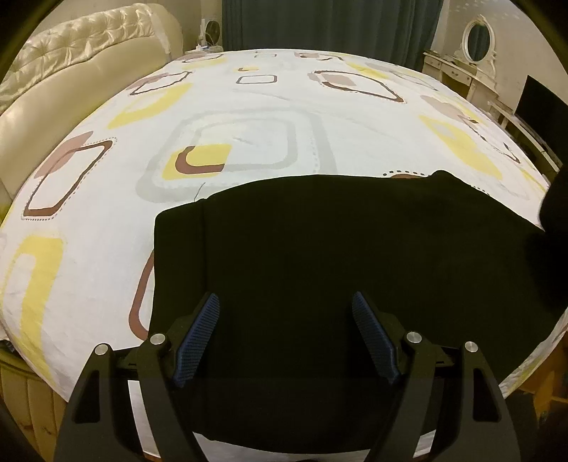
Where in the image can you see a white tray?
not in view

Would you say the surface at (277, 201) or the surface at (154, 199) is farther from the camera?
surface at (154, 199)

From the viewpoint of this shot, is the bed at (107, 213) under 0.43m away?
yes

I want to know how far the surface at (164, 194) is from the camera. Report lengths in meters. Just the number.
0.210

